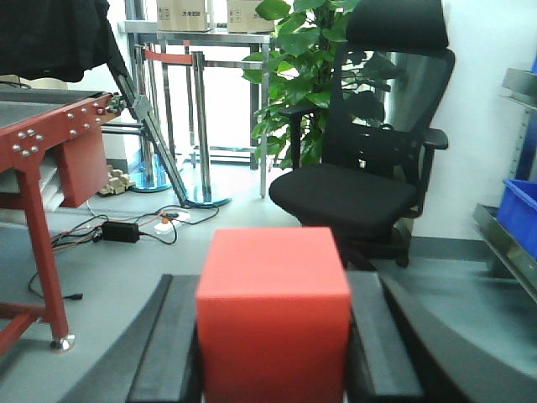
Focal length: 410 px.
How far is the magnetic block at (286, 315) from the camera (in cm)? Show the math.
Physical span ~ 3.0 cm
Endpoints: (198, 315), (349, 315)
Span in pixels = 349 - 198 = 151 px
Distance from the camera = focal length * physical span / span in pixels = 410 * 3.0 / 151 = 8.1 cm
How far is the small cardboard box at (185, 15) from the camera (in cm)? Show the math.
Physical span ~ 27.1 cm
Endpoints: (157, 15), (206, 15)
Span in pixels = 206 - 157 = 49 px
Distance from the camera = focal length * physical span / span in pixels = 410 * 27.1 / 49 = 226.8 cm
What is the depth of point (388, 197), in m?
1.508
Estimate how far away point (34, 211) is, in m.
1.168
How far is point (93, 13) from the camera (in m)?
1.285
